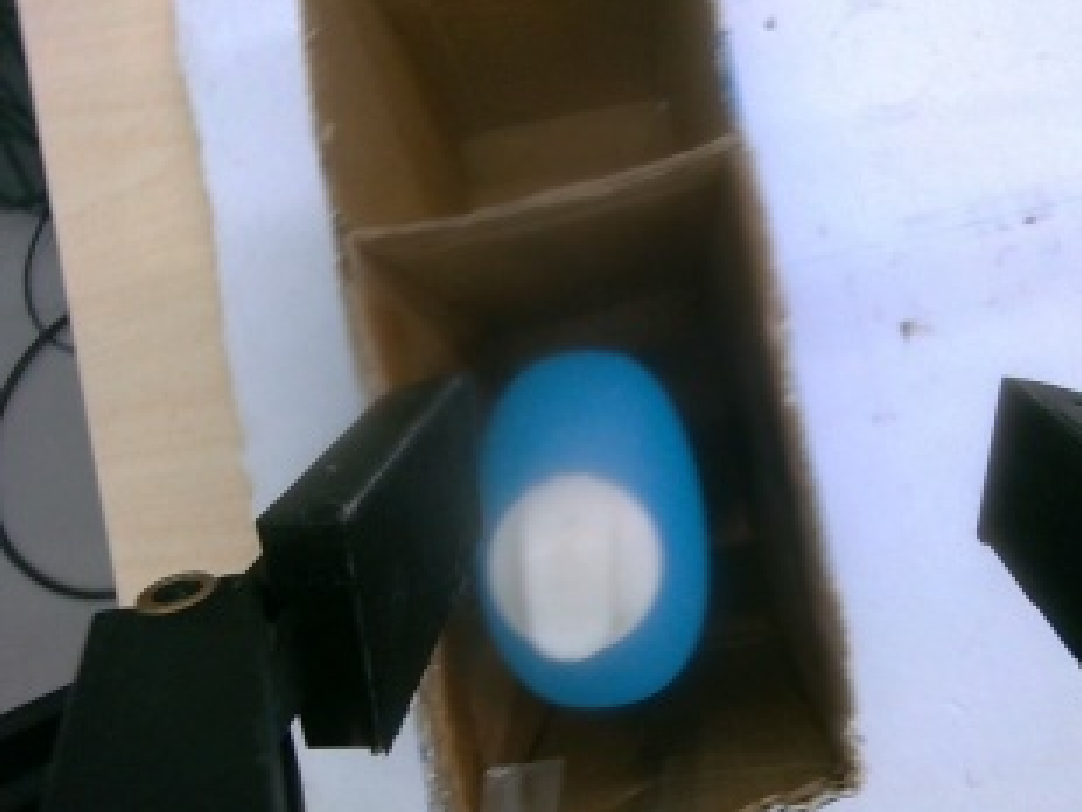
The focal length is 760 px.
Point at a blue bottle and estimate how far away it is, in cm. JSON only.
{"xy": [593, 519], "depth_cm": 14.2}
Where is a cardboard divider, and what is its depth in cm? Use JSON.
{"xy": [548, 197], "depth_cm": 18.3}
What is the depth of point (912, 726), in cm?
32.5
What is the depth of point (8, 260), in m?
1.025
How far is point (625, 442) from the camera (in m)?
0.162
